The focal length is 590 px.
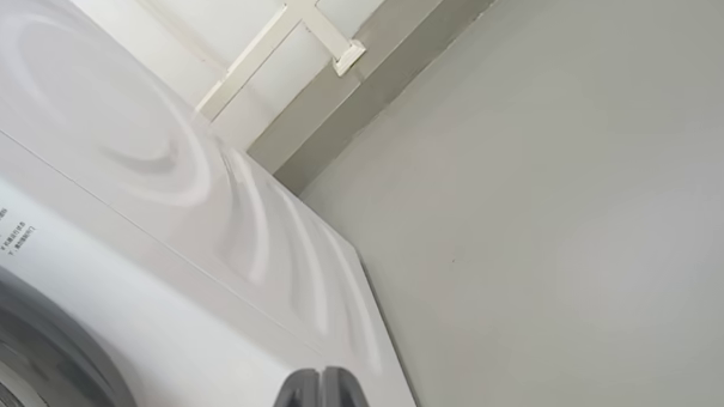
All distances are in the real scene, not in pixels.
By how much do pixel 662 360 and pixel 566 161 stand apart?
0.332 meters

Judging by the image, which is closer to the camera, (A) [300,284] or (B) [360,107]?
(A) [300,284]

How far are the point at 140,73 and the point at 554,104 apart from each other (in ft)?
1.855

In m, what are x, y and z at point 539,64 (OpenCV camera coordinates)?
(0.265, -0.206, 1.001)

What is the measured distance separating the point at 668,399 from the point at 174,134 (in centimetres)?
57.4

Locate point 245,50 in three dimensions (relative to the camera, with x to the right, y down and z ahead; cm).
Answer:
(-25.4, -31.8, 133.2)

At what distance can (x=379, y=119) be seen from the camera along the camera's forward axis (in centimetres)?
130.5

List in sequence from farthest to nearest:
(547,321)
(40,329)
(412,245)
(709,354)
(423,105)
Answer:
(423,105)
(412,245)
(547,321)
(709,354)
(40,329)

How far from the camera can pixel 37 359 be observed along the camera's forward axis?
0.397m

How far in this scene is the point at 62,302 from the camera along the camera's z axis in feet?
1.383

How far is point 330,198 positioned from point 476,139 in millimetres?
348

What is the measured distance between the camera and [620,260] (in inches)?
25.22

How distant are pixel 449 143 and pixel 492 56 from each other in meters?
0.189

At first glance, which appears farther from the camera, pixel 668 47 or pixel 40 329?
pixel 668 47

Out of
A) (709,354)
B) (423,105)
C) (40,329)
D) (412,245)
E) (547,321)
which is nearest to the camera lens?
(40,329)

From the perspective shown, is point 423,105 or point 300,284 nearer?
point 300,284

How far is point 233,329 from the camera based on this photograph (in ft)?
1.533

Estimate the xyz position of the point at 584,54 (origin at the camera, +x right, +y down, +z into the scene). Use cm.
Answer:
(31.0, -20.4, 93.4)

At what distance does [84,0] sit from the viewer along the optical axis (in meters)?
1.258

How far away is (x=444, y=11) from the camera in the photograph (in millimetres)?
1235

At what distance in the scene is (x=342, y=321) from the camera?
685 mm

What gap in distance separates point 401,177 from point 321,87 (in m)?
0.411

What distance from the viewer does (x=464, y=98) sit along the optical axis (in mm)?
1095
